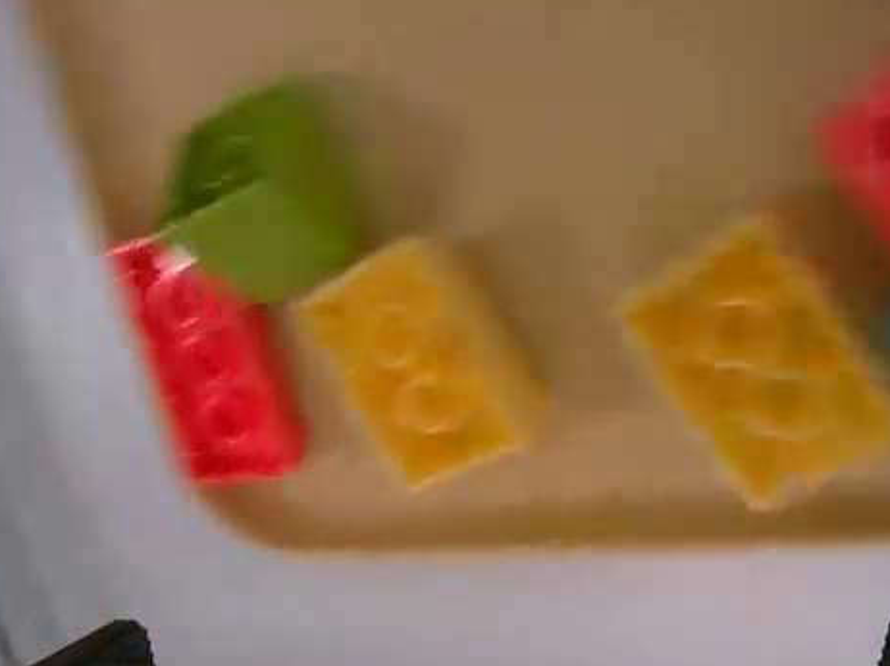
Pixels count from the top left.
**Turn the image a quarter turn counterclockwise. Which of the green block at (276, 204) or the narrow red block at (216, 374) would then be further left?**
the green block

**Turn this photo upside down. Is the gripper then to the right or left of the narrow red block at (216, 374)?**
left

